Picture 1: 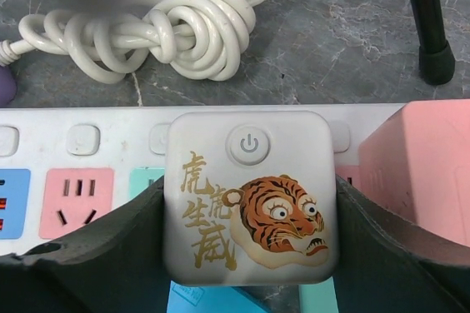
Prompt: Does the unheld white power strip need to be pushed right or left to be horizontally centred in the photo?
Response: right

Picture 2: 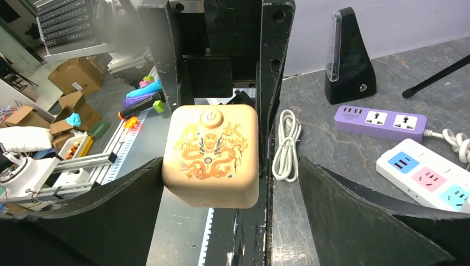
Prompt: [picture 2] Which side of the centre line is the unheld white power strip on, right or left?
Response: right

